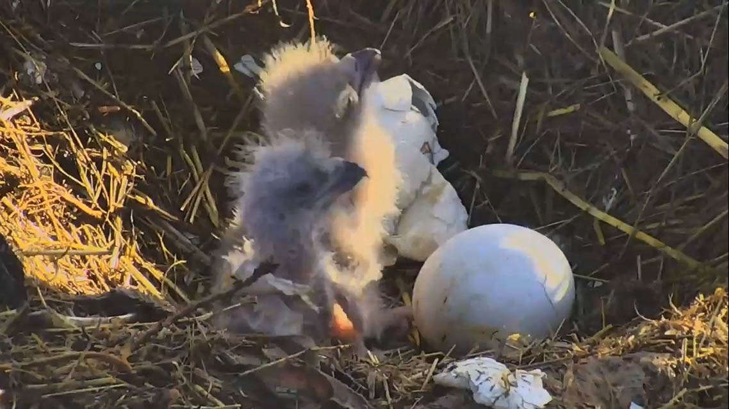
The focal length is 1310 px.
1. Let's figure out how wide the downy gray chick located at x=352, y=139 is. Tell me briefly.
Roughly 57 millimeters.
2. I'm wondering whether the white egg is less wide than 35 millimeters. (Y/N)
N
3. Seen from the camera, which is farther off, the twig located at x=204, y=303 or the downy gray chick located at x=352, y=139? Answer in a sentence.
It would be the downy gray chick.
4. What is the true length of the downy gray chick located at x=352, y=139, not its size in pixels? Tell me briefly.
Estimated 137 millimeters.
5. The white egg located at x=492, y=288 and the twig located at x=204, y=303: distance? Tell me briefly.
Roughly 140 millimeters in a straight line.
